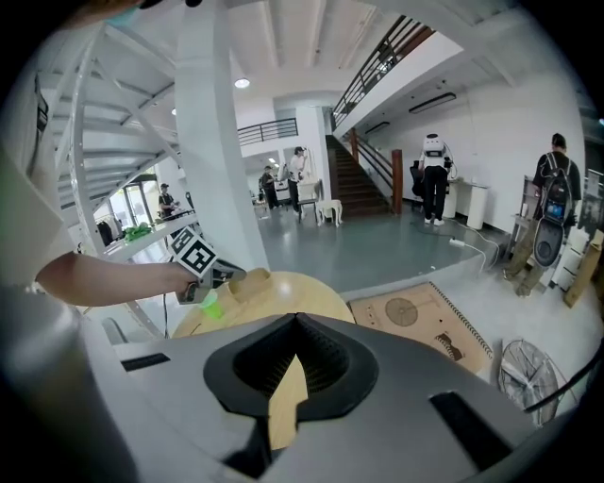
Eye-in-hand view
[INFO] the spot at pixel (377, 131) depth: 3.821 m
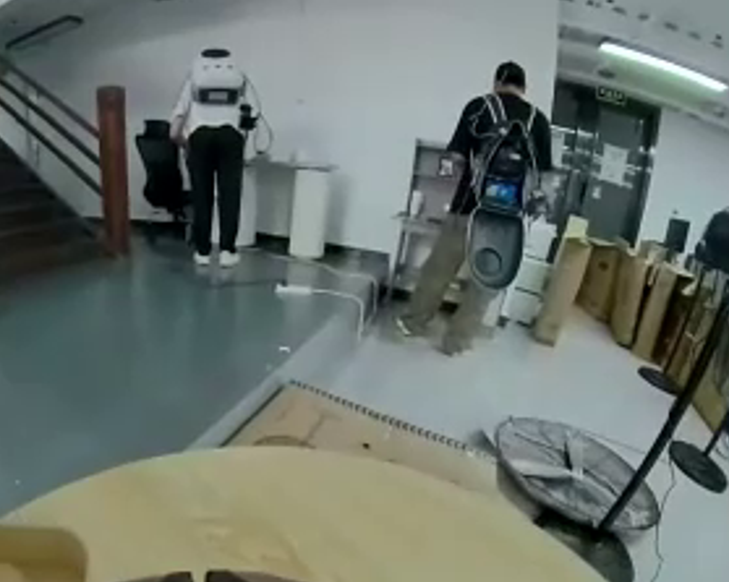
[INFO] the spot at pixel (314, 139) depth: 3.652 m
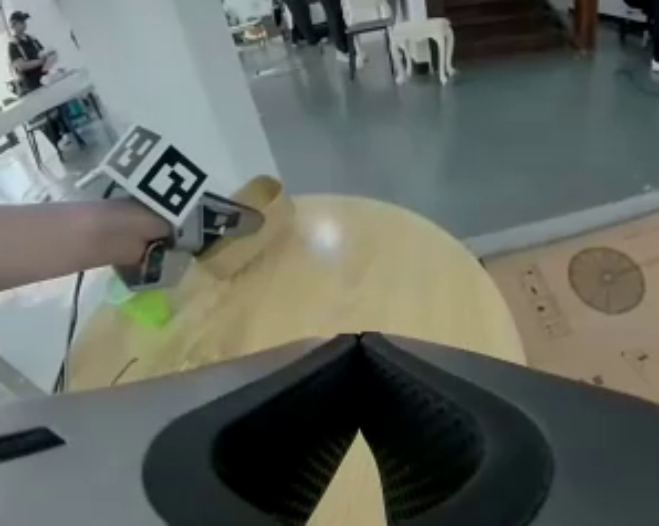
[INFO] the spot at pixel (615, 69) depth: 1.565 m
